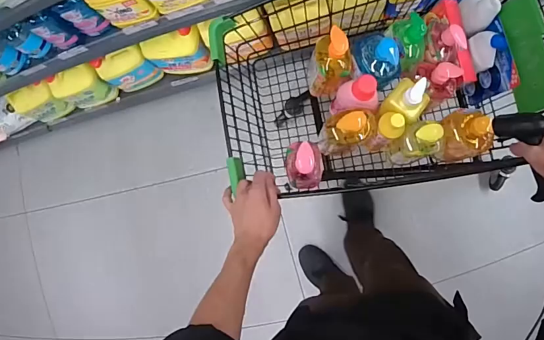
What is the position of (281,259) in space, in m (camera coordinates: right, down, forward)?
(0.031, 0.331, 1.473)

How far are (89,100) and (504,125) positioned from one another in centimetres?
133.9

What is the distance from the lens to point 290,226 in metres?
1.551

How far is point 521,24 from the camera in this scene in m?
0.716

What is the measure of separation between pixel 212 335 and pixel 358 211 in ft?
3.352

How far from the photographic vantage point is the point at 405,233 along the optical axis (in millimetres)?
1502

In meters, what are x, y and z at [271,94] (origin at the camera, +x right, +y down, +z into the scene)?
(-0.003, -0.189, 1.010)

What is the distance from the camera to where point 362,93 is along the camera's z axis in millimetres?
756

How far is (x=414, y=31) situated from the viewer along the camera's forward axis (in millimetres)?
762

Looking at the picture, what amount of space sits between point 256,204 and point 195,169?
0.989 meters

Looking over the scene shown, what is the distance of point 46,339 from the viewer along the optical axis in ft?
5.437

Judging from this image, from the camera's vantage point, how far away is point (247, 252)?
0.591 meters

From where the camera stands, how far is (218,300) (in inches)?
20.57

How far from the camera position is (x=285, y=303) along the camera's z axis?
142.8 cm

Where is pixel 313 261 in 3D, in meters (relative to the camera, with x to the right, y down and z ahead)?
(0.141, 0.326, 1.413)
